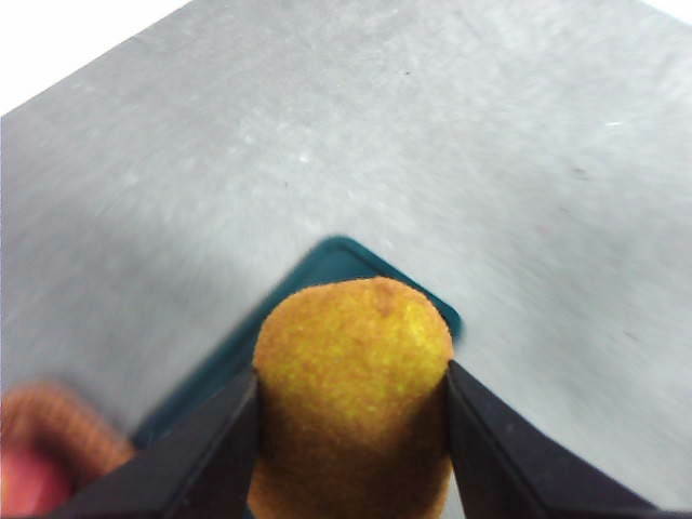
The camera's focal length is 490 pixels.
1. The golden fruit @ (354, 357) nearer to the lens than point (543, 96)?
yes
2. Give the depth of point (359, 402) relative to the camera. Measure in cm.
approx. 10.2 cm
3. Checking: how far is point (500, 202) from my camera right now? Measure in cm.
approx. 53.1 cm
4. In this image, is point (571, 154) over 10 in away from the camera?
yes
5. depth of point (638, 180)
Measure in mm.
approx. 562 mm
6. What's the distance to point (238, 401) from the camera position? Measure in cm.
approx. 10.1 cm
